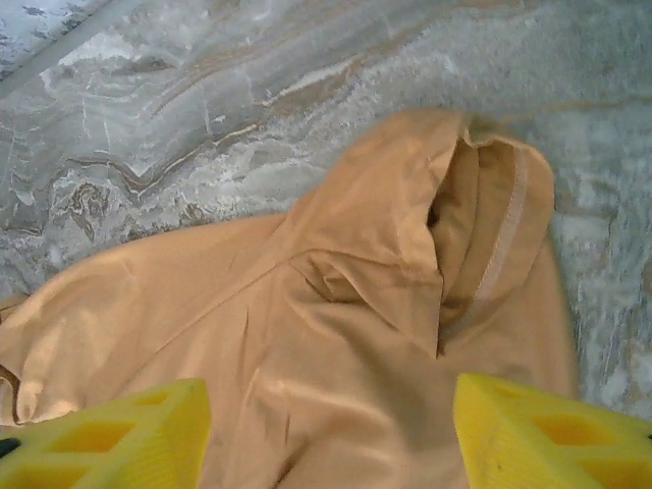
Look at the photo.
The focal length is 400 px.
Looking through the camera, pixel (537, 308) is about 0.193 m away.
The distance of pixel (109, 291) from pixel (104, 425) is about 0.292 m.
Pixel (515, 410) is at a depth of 0.071 m.
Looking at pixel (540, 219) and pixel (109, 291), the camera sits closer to pixel (540, 219).
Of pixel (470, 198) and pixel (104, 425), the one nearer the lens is pixel (104, 425).
